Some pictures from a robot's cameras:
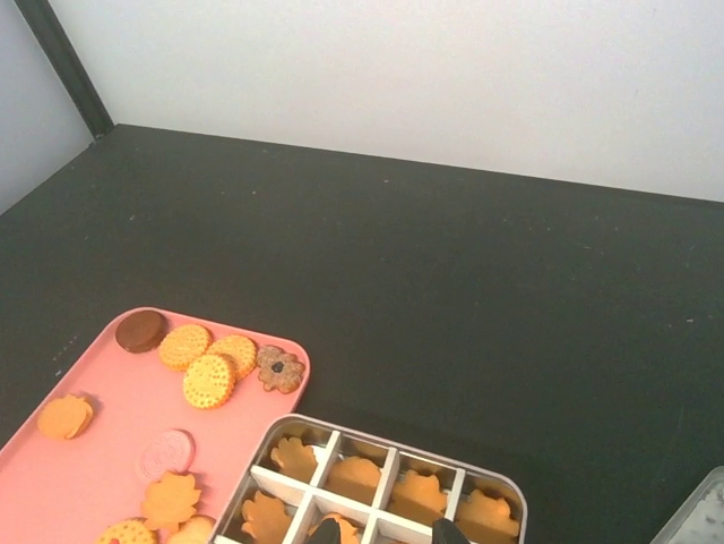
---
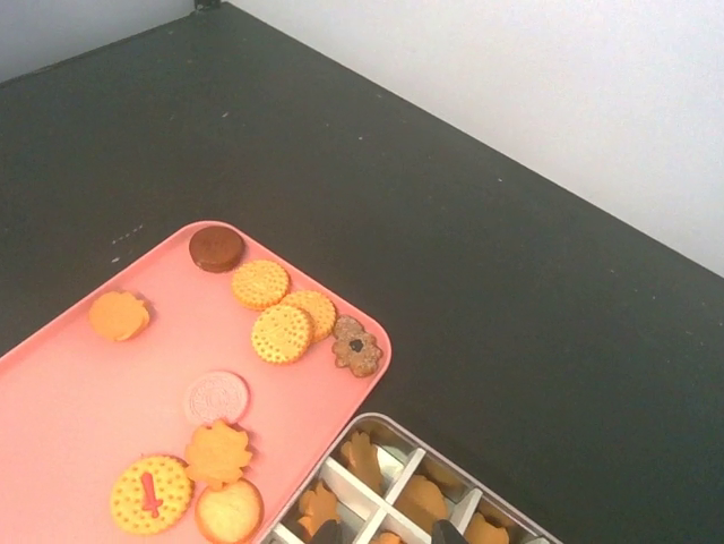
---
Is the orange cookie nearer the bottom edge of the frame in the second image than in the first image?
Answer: yes
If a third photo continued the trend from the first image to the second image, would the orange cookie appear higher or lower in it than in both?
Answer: lower
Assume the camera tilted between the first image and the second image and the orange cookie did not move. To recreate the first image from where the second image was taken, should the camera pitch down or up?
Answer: down
